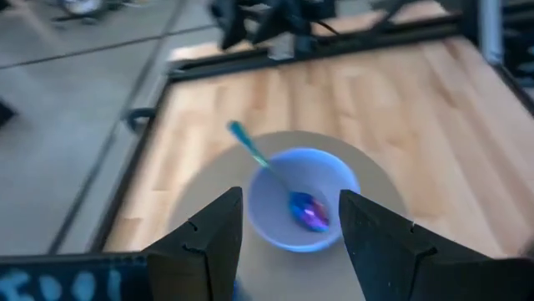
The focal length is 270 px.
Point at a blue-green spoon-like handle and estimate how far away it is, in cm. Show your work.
Pixel: (236, 128)
Edge pixels: (230, 121), (269, 166)
Apparent span = √((269 − 230)² + (166 − 121)²) = 60 px
Real span ≈ 8.8 cm
Depth = focal length × real span / apparent span = 270 × 8.8 / 60 = 39.6 cm
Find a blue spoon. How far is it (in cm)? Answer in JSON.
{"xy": [309, 210], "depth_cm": 38.5}
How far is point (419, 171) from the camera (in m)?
0.42
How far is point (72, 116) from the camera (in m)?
2.25
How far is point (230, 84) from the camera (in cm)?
66.5
